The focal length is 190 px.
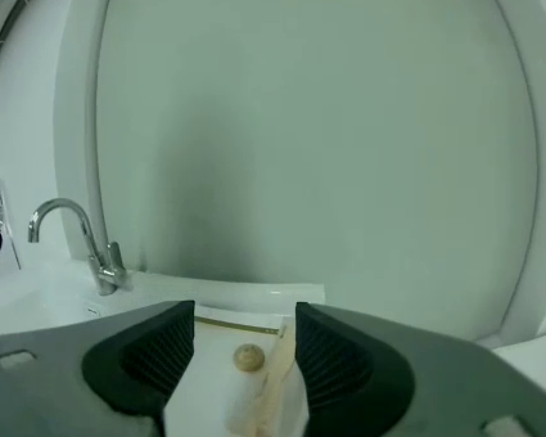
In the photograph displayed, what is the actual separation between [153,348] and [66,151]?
29.98 inches

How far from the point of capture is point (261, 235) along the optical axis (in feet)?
1.601

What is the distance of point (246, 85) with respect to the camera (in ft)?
1.317

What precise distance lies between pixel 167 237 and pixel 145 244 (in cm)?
10.5

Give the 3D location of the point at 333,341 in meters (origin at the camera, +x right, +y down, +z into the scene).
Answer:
(0.024, 0.046, 0.067)

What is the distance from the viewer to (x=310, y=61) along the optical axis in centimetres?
37.2

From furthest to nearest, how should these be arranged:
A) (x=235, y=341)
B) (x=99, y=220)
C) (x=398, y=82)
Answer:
(x=99, y=220)
(x=398, y=82)
(x=235, y=341)

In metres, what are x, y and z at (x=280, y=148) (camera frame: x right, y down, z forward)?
(0.020, -0.159, 0.431)

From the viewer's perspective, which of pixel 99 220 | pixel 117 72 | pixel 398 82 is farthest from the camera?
pixel 99 220

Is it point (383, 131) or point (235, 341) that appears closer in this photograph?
point (235, 341)

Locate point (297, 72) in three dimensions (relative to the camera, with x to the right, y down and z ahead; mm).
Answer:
(66, -330, 383)

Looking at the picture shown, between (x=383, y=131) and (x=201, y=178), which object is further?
(x=201, y=178)

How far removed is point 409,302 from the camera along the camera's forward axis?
0.484m

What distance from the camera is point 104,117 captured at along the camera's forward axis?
464mm

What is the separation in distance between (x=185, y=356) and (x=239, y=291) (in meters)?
0.315

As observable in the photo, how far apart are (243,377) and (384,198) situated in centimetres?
44.5

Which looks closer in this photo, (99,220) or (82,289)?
(82,289)

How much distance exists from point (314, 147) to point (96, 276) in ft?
1.969

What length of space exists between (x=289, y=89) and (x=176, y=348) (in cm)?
48.5

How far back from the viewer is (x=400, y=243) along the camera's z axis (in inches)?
17.70

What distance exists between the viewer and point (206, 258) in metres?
0.527

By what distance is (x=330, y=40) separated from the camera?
353 millimetres

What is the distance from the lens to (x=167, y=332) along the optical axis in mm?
68
